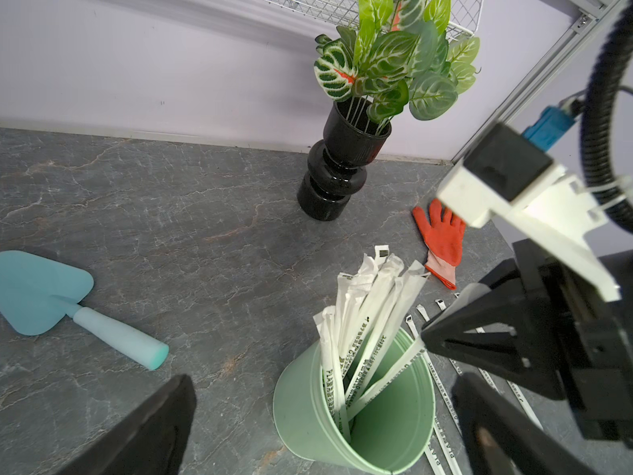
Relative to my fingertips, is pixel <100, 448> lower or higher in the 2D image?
lower
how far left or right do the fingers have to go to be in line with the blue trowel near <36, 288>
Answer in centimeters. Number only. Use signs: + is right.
-30.2
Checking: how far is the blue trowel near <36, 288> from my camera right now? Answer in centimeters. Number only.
28.9
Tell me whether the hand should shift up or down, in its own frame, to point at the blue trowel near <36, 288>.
down
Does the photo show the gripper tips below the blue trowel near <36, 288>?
yes
